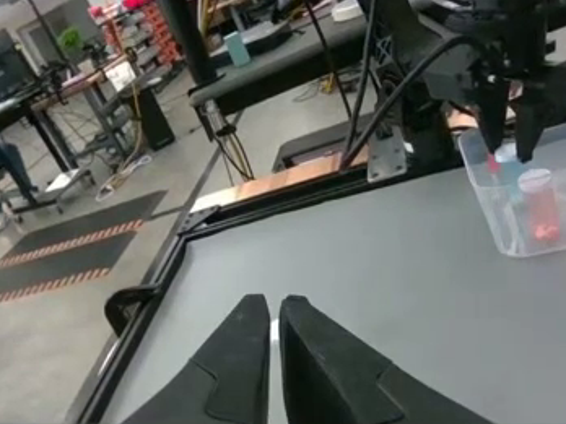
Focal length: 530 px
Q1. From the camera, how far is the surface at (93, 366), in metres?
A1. 2.162

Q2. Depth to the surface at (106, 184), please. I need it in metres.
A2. 4.398

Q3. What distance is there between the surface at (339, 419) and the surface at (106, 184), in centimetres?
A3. 460.1

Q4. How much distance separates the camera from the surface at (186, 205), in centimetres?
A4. 327.2

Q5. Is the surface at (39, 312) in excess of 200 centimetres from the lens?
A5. Yes

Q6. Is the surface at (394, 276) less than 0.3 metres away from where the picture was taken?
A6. No

